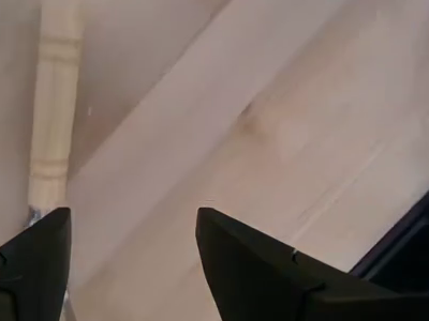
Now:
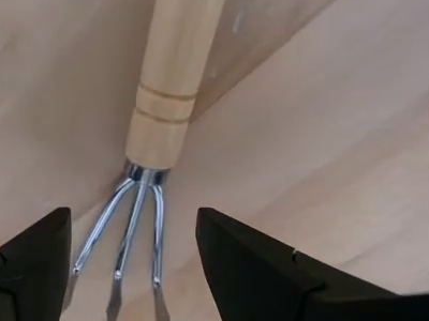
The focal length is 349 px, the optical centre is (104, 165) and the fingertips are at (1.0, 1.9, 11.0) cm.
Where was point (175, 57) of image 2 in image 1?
[50, 138]
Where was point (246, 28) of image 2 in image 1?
[96, 111]
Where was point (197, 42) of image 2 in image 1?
[63, 127]
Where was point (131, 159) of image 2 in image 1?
[32, 206]
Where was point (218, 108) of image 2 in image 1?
[87, 168]
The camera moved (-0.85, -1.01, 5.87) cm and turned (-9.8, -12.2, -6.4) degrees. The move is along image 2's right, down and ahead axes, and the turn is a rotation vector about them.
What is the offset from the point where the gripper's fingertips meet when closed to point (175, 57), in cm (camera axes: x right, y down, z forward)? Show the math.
Same point in image 1: (50, 138)
Lens distortion: small
Without the rotation = (50, 138) rotated by (9.8, 12.2, 6.4) degrees = (131, 75)
Shift in x = 131 - 175 = -44 px
Pixels from centre = 131 - 104 = 27 px
Depth = (focal length * move right - pixels from centre * move ahead) / shift = (349 * (-0.85) - 27 * 5.87) / (-44) = (-296.65 - 158.49) / (-44) = -455.14 / (-44) = 10.3 cm
Right of the camera = (x - centre x) * depth / focal length = (175 - 104) * 10.3 / 349 = 2.1 cm
Down from the camera = (y - centre y) * depth / focal length = (57 - 165) * 10.3 / 349 = -3.2 cm
Offset = (right, down, depth) - fingertips = (2.1, -3.2, 10.3) - (1.0, 1.9, 11.0) = (1.1, -5.1, -0.7) cm
If I closed now, would that point be between the fingertips? no
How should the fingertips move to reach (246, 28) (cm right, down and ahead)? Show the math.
Same point in image 1: (96, 111)
Lens distortion: small
Without the rotation = (96, 111) rotated by (9.8, 12.2, 6.4) degrees = (182, 49)
Shift in x = 182 - 246 = -64 px
Pixels from centre = 182 - 104 = 78 px
Depth = (focal length * move right - pixels from centre * move ahead) / shift = (349 * (-0.85) - 78 * 5.87) / (-64) = (-296.65 - 457.86) / (-64) = -754.51 / (-64) = 11.8 cm
Right of the camera = (x - centre x) * depth / focal length = (246 - 104) * 11.8 / 349 = 4.8 cm
Down from the camera = (y - centre y) * depth / focal length = (28 - 165) * 11.8 / 349 = -4.6 cm
Offset = (right, down, depth) - fingertips = (4.8, -4.6, 11.8) - (1.0, 1.9, 11.0) = (3.8, -6.5, 0.8) cm
If I closed now, would that point be between the fingertips? no
